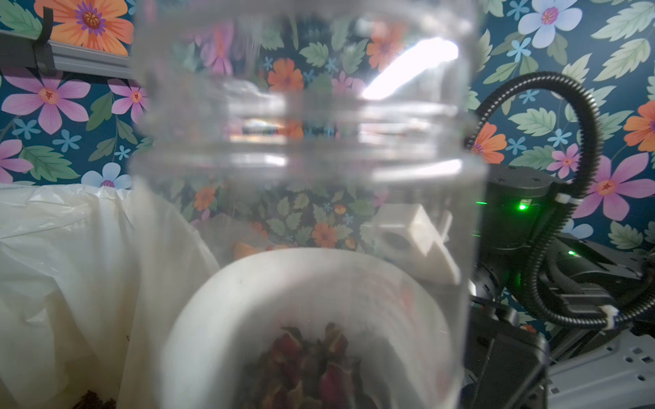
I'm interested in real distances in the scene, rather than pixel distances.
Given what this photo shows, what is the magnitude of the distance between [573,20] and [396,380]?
2.185 ft

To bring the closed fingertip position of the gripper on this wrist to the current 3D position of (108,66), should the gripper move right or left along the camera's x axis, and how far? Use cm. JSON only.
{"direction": "left", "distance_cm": 33.0}

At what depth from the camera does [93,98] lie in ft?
1.267

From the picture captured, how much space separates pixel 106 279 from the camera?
0.262m

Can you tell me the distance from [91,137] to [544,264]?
64.9cm

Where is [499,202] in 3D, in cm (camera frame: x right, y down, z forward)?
(14.7, -0.2, 18.4)

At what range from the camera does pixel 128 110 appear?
44.0 cm

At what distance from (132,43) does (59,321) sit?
1.376 feet

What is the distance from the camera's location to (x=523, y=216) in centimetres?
18.2

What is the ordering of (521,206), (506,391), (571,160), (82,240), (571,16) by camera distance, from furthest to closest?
(571,160) → (571,16) → (82,240) → (521,206) → (506,391)

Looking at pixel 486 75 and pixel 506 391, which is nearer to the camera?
pixel 506 391

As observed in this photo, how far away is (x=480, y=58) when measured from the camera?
481mm

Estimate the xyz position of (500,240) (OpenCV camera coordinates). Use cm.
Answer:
(15.5, 2.7, 19.1)

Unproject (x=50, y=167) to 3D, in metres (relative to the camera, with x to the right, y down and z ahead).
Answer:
(-0.434, -0.059, 0.372)

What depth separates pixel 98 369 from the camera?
29.5cm

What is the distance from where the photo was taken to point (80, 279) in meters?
0.249

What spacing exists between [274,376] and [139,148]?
579 mm

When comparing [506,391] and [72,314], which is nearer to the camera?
[506,391]

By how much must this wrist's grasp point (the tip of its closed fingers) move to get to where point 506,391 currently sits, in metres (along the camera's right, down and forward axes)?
(0.093, 0.035, 0.016)

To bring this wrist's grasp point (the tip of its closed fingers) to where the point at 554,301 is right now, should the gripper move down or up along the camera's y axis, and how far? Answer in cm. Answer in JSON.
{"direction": "down", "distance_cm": 2.1}

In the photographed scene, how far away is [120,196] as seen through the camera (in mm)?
248

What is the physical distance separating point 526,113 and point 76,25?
814mm

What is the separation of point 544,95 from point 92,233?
780mm

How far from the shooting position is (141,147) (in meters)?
0.490

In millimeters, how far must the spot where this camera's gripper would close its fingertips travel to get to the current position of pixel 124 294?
293

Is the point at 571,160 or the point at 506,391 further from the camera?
the point at 571,160

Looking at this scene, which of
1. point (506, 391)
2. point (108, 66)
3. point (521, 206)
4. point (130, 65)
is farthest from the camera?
point (130, 65)
